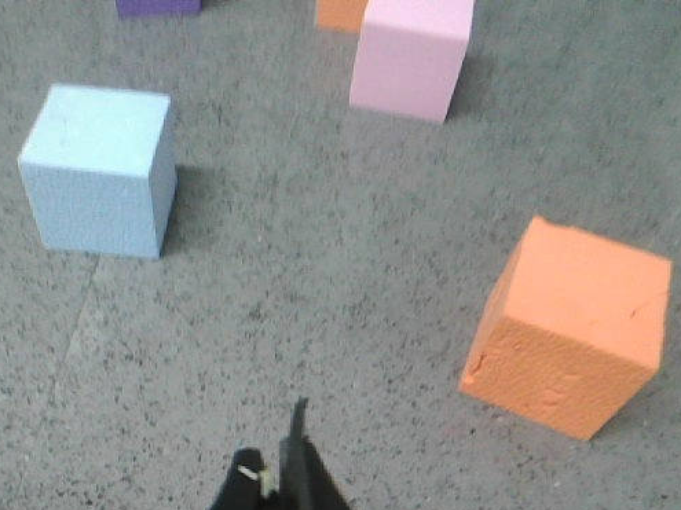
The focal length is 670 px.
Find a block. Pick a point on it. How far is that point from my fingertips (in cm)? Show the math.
Where the fingertips would meet: at (277, 498), depth ≈ 11.7 cm
Block: at (566, 349), depth ≈ 25.2 cm
Forward = object depth - fingertip depth = 25.2 - 11.7 = 13.5 cm
Right of the fingertips ≈ 10.8 cm
Down from the fingertips ≈ -1.9 cm
Distance = sqrt(forward^2 + right^2 + down^2) = sqrt(13.5^2 + 10.8^2 + (-1.9)^2) = 17.4 cm
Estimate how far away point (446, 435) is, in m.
0.286
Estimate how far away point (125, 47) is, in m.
0.448
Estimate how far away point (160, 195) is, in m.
0.326
